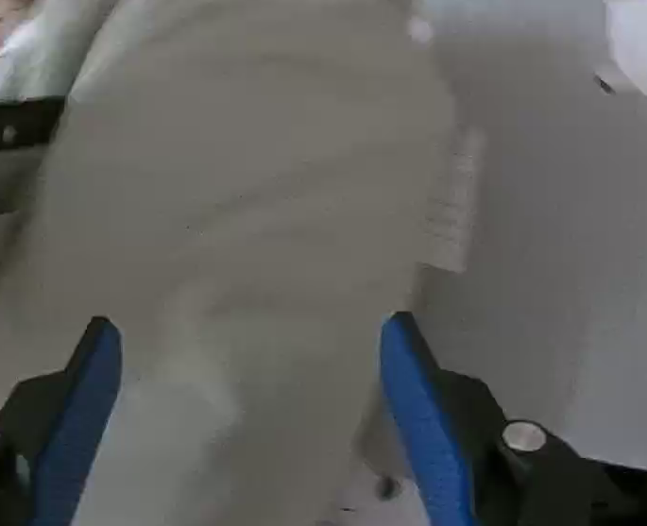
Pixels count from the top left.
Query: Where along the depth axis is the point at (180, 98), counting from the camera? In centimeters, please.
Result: Maybe 17.6 cm.
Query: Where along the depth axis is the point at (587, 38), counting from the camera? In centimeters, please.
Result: Maybe 29.0 cm.
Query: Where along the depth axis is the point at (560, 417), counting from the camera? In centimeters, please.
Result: Maybe 19.1 cm.
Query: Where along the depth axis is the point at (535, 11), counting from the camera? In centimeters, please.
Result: Maybe 31.3 cm.
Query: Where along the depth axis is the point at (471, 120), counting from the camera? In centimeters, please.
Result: Maybe 28.3 cm.
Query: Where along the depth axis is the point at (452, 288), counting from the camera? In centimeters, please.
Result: Maybe 23.7 cm.
